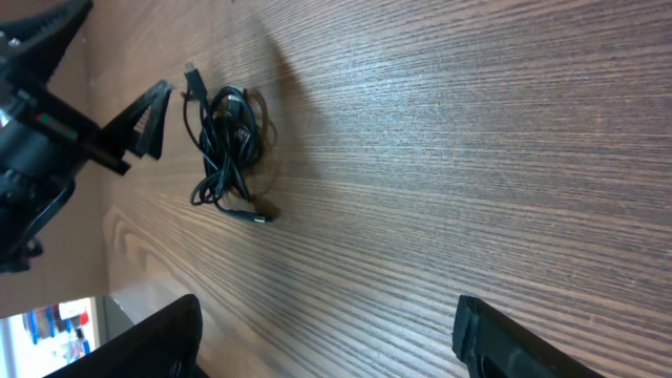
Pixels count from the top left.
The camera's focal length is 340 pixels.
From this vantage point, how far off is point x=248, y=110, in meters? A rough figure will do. 0.31
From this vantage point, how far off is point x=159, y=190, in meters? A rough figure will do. 0.50
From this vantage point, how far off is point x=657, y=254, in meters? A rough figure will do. 0.13
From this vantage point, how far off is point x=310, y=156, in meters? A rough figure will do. 0.26
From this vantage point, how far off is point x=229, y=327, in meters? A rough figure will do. 0.38
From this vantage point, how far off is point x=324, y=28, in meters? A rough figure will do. 0.23
